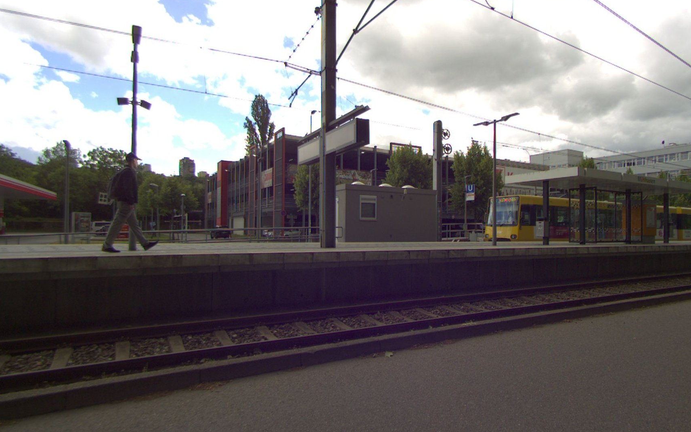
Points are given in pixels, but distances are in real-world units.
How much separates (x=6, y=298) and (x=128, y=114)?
4.04 meters

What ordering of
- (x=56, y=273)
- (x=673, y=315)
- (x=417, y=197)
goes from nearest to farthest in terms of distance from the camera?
(x=56, y=273) < (x=673, y=315) < (x=417, y=197)

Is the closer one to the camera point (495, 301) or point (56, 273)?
point (56, 273)

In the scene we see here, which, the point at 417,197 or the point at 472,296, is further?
the point at 417,197

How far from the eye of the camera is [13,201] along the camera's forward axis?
6642cm

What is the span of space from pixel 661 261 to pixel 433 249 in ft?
44.1

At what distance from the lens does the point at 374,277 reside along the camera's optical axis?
9337 mm

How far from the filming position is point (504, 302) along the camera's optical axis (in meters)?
8.77

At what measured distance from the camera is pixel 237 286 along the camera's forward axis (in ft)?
25.3

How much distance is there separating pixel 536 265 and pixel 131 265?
11224 millimetres

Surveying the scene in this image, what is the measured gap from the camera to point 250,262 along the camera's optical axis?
23.6 ft

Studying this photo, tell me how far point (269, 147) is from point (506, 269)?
138 ft

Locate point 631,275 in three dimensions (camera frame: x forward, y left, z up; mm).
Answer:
(12677, -9211, -1840)

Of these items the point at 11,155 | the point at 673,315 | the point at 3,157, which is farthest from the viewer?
the point at 11,155

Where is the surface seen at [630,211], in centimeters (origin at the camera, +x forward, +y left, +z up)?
(1814, -1309, 20)

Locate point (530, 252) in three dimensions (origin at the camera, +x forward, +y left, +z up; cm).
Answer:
(1124, -527, -101)

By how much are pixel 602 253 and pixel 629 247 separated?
0.82m

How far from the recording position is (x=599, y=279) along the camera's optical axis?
38.4ft

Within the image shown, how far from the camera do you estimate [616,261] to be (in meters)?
14.9

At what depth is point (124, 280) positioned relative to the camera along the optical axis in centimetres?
677

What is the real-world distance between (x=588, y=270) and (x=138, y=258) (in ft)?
46.3

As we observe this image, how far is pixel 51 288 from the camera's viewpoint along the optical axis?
20.6ft

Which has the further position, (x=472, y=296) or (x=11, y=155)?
(x=11, y=155)
